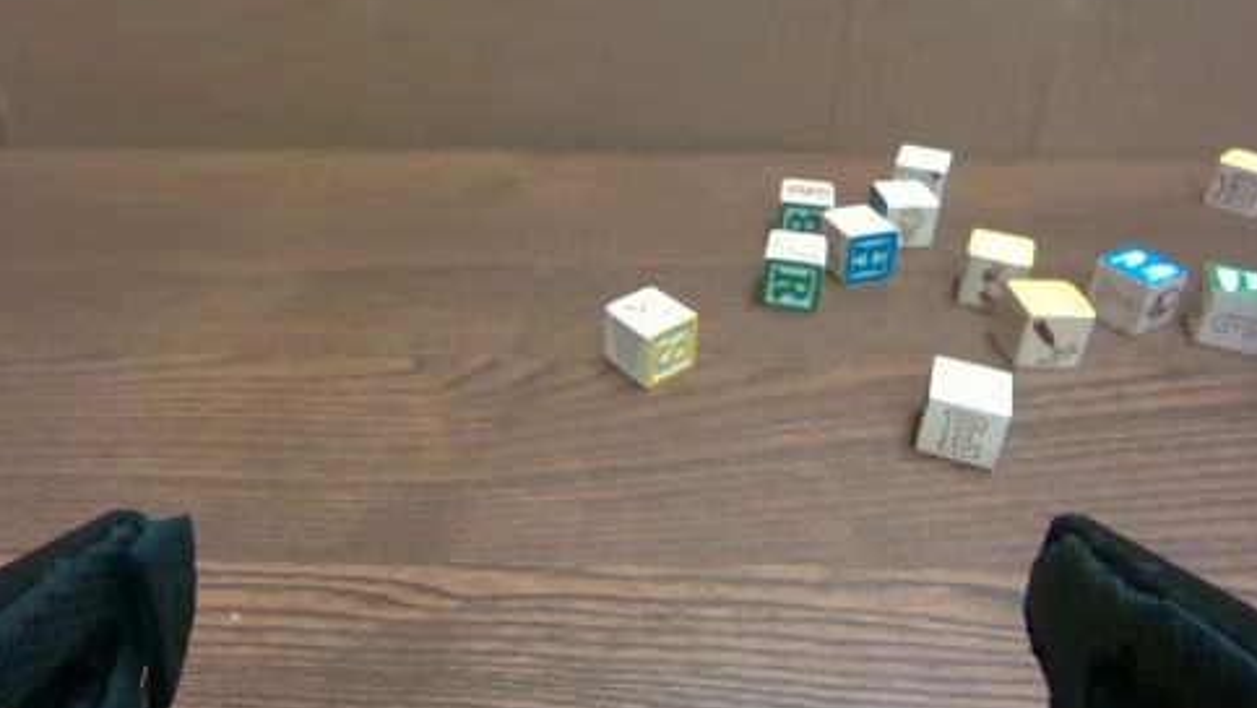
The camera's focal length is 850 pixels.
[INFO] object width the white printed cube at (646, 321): 0.046 meters
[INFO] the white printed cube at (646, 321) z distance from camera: 0.380 meters
